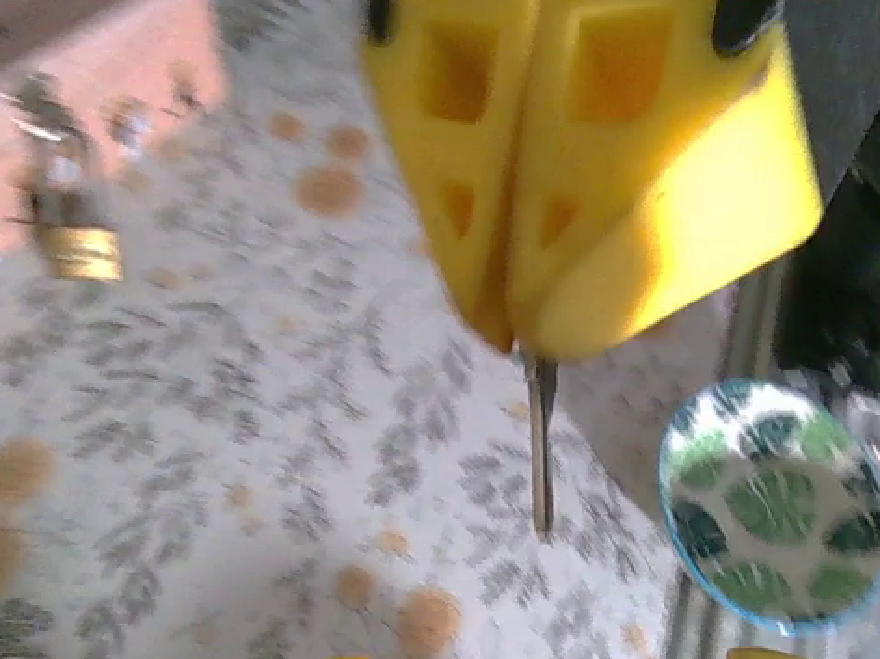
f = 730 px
Question: What is the maximum extent of the tiny brass padlock?
Answer: 7 centimetres

Question: Work out how far the pink box is from the camera's viewpoint.
Answer: 33 centimetres

Question: How far would I have to move to get from the tiny brass padlock located at (75, 248) to the pink box located at (49, 32) in a straight line?
Answer: 10 centimetres

Question: Give me the depth of the tiny brass padlock.
Answer: 36 centimetres

